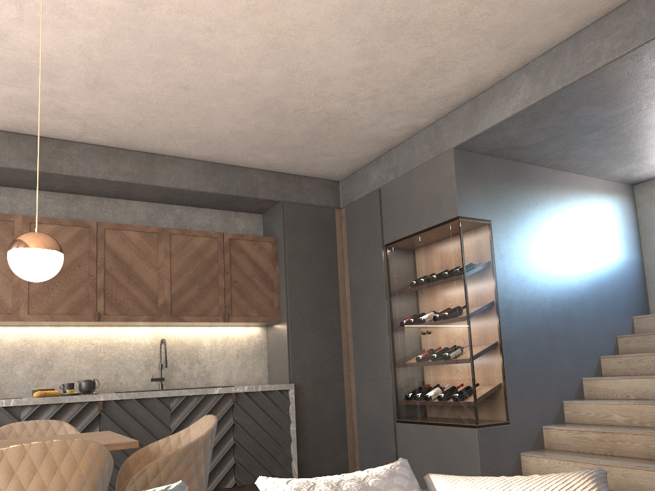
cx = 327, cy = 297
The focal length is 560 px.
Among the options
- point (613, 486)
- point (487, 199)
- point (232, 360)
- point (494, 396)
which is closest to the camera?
point (613, 486)

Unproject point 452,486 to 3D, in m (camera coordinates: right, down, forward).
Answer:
(0.36, 0.54, 1.61)

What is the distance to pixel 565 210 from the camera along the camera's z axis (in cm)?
509

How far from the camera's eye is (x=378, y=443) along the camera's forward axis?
5.23m

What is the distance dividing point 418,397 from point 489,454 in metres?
0.80

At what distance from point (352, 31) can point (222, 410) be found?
10.5 feet

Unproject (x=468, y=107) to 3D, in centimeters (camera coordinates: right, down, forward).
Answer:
(109, -146, 436)

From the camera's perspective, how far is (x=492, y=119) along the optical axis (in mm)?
4138

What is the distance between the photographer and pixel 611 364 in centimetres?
494

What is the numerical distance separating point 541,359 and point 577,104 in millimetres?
1994

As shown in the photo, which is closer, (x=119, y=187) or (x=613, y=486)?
(x=613, y=486)

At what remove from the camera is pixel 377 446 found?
525 cm

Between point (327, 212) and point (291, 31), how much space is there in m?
2.58

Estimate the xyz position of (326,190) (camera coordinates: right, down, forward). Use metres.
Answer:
(-0.01, -1.12, 5.91)

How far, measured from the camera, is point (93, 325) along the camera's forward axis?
4.96m

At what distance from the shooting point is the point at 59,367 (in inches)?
191

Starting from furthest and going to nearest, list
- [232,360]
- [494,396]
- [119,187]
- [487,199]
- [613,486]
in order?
[232,360], [119,187], [487,199], [494,396], [613,486]

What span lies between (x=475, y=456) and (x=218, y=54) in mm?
3319

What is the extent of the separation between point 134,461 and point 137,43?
8.02ft

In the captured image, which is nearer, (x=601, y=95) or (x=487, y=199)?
(x=601, y=95)

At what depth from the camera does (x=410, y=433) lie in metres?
4.86

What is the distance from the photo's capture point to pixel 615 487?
3698 mm
